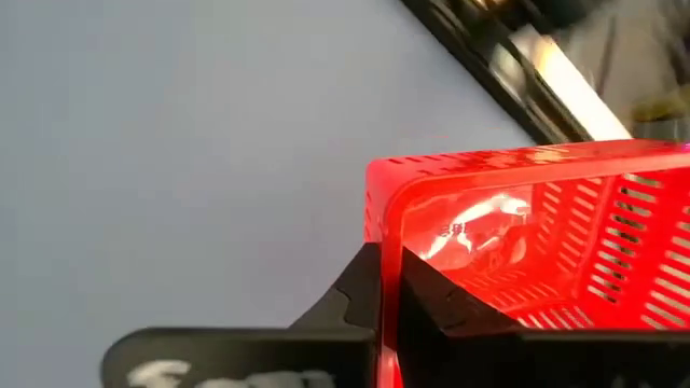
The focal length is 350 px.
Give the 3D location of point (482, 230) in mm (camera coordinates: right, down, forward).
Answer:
(63, 16, 161)

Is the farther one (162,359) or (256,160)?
(256,160)

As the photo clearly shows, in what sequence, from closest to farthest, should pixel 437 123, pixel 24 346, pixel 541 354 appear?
pixel 541 354
pixel 24 346
pixel 437 123

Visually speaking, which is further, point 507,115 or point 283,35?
point 507,115

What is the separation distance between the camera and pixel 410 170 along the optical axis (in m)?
0.09

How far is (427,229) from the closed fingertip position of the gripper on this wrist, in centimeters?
4.9

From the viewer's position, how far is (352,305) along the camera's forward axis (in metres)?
0.07

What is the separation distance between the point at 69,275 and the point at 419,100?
0.33 m

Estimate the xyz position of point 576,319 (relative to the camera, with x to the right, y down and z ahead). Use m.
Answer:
(0.115, 0.062, 0.174)

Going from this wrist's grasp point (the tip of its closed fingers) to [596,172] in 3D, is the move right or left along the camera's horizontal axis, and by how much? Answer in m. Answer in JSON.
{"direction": "right", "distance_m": 0.058}

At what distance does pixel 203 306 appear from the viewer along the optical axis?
9.31 inches

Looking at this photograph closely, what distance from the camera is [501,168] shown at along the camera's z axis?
89 millimetres

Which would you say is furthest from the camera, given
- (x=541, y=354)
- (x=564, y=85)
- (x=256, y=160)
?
(x=564, y=85)

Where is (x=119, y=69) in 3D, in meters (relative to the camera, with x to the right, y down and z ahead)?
(-0.157, -0.087, 0.238)

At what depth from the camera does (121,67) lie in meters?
0.24

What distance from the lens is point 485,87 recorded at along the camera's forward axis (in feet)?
1.38

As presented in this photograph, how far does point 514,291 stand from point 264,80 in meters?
0.24

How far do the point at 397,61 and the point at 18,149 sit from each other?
1.025ft

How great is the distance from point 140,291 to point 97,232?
4.6cm

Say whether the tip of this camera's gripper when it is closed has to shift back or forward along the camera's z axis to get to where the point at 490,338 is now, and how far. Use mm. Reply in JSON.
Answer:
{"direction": "back", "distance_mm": 67}

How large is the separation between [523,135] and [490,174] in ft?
1.34

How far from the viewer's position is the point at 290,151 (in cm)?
28.7

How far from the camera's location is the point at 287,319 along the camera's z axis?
0.858 feet

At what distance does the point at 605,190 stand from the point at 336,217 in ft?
0.61

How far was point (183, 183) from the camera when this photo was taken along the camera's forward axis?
0.24 m

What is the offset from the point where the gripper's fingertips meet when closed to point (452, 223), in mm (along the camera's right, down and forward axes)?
(36, -6, 46)

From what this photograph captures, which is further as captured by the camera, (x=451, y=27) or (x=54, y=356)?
(x=451, y=27)
